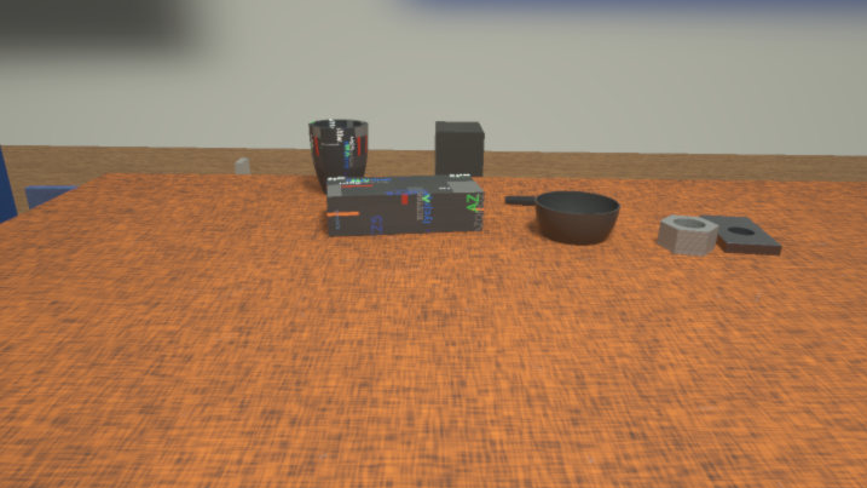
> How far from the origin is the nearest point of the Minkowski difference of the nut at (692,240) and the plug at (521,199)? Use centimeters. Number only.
12.7
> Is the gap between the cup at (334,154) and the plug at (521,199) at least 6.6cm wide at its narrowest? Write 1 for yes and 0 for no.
1
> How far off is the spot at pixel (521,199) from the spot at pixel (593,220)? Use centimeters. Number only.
12.5
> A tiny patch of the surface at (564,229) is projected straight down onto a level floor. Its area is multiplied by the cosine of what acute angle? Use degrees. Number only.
75
